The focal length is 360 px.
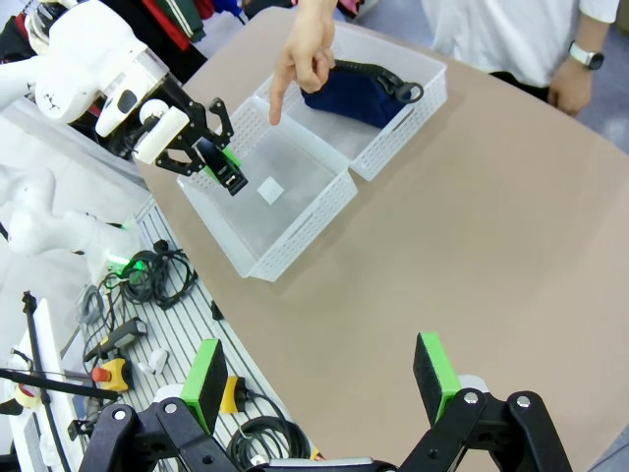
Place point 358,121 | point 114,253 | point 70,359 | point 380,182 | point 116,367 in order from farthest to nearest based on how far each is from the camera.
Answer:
point 70,359 → point 114,253 → point 116,367 → point 358,121 → point 380,182

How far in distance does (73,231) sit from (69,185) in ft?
3.89

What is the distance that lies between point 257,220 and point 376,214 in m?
0.21

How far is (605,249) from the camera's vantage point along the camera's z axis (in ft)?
1.13

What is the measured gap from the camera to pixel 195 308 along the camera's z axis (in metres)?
0.79

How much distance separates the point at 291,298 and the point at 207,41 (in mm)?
2475

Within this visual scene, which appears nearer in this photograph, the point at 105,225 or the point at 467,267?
the point at 467,267

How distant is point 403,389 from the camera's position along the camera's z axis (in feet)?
1.34

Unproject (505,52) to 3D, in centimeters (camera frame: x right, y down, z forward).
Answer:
(34.4, -34.4, 51.7)

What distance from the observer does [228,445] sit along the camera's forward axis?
60.8 centimetres

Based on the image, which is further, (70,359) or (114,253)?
(70,359)

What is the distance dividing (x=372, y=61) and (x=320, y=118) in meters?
0.15

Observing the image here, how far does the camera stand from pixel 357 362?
44.9 cm

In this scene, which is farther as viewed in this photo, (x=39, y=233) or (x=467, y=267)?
(x=39, y=233)

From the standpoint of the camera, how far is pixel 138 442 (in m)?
0.09

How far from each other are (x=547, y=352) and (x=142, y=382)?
0.87 meters

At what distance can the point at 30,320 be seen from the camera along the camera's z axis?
39.20 inches

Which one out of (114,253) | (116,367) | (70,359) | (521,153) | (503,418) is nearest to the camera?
(503,418)

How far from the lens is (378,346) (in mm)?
443

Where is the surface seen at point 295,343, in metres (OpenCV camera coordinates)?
(-0.028, 0.143, 0.498)

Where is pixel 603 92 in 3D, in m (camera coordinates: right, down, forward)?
(1.391, -0.724, 1.201)

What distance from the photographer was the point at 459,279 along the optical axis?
425 millimetres

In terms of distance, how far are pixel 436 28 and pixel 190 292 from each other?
2.630 ft
